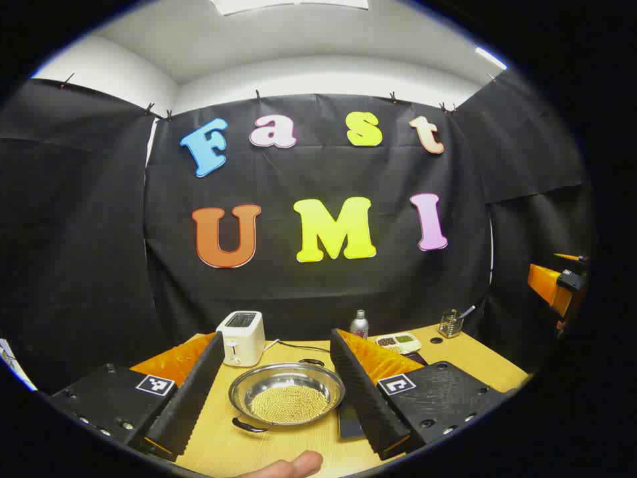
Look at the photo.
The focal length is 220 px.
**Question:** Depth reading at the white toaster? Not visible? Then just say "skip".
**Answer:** 499 millimetres.

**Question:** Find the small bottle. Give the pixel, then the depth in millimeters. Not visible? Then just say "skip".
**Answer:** <359, 324>, 588 millimetres

